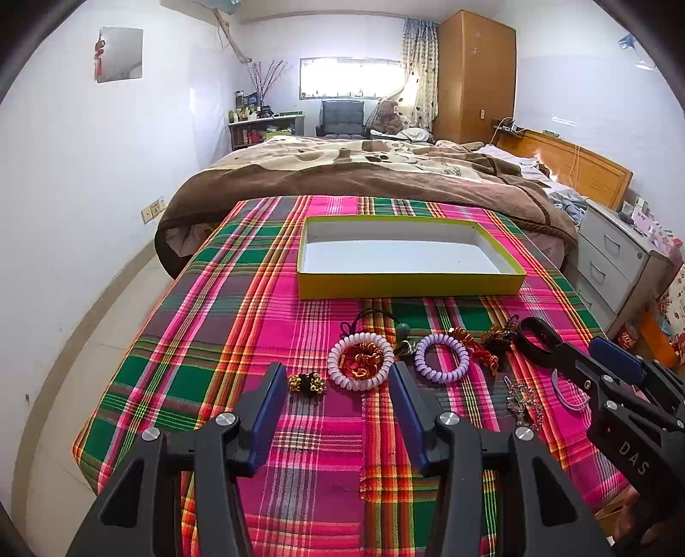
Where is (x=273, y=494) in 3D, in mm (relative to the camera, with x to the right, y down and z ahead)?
(-43, 126, 132)

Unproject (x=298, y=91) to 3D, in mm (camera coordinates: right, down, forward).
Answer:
(-466, -2355, 2258)

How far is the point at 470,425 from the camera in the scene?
0.070 meters

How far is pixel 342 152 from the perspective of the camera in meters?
1.120

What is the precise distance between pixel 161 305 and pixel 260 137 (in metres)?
2.761

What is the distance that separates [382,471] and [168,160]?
2063 mm

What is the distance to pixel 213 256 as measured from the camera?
0.344 m

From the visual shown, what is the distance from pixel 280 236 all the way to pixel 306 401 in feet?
0.911

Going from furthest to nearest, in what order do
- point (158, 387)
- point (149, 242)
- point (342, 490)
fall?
point (149, 242)
point (158, 387)
point (342, 490)

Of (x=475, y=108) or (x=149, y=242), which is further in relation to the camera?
(x=475, y=108)

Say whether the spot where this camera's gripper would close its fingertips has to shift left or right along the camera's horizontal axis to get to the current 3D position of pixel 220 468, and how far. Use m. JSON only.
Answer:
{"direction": "left", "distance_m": 0.031}

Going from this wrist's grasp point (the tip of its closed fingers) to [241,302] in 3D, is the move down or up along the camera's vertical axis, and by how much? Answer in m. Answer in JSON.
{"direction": "up", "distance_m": 0.032}

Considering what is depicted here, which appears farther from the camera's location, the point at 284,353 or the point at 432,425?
the point at 284,353

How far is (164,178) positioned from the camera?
1.389 metres

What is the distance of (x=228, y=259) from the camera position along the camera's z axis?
0.346 m

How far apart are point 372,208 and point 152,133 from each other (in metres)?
1.699

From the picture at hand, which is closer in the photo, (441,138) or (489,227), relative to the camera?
(489,227)

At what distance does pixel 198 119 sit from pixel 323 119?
1.368 meters

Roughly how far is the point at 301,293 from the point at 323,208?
268 mm

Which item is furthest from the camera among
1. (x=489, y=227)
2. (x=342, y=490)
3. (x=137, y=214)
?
(x=137, y=214)

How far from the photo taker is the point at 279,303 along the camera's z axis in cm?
27.4

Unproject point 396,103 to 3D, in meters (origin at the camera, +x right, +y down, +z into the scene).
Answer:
(0.620, -2.127, 2.224)

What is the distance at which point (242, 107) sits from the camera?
85.61 inches

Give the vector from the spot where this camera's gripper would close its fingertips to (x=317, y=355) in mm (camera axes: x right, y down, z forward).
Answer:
(-19, 14, 95)

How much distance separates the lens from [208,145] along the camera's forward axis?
186.5cm

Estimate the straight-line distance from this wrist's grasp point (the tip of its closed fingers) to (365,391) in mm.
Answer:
80

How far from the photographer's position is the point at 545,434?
0.491 feet
